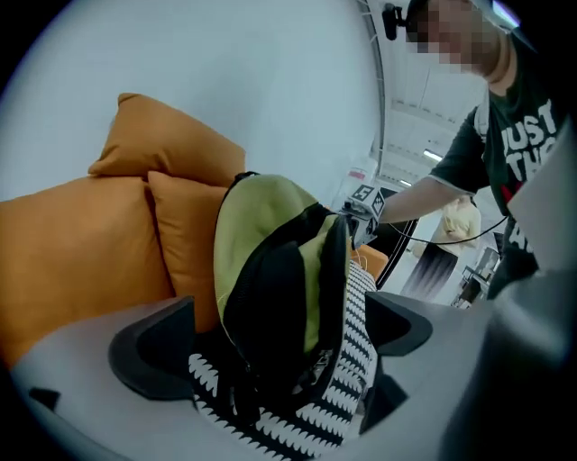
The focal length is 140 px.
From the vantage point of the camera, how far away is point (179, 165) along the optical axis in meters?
0.194

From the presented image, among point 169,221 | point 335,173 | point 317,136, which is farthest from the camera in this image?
point 335,173

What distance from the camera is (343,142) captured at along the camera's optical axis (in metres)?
1.015

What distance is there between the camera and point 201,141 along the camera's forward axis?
0.707ft

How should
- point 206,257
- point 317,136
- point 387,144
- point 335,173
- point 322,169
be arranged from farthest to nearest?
point 387,144, point 335,173, point 322,169, point 317,136, point 206,257

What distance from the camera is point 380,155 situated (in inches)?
106.65

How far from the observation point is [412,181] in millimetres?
2811

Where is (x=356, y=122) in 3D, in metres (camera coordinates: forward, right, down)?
(1.058, 0.672, -1.063)

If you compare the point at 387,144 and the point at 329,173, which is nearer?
the point at 329,173

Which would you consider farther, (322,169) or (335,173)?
(335,173)

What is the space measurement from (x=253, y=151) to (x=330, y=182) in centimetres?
83.6

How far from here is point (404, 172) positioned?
8.969 feet

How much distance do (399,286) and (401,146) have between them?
3.189 m

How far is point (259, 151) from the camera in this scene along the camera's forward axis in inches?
18.87

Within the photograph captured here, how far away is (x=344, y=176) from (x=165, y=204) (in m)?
1.451

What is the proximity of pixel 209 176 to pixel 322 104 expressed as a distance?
0.791 meters

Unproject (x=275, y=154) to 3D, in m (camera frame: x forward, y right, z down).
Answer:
(0.548, -0.058, -0.331)

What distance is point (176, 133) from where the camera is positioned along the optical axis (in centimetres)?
16.9

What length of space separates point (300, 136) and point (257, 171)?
0.318 meters

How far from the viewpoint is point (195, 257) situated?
0.645ft

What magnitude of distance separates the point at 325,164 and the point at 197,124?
2.981 feet

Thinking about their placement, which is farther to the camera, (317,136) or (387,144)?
(387,144)

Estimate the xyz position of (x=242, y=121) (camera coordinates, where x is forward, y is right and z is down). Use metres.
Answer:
(0.367, -0.151, -0.361)
